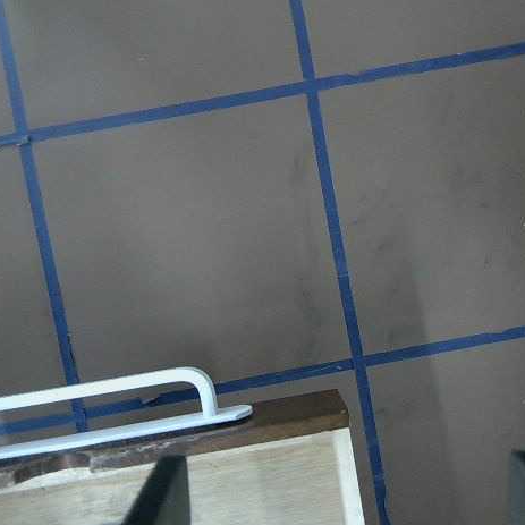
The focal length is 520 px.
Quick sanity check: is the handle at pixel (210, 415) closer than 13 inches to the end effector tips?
Yes
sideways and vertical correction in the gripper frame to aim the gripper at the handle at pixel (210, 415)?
Left 2.7 inches and down 1.6 inches
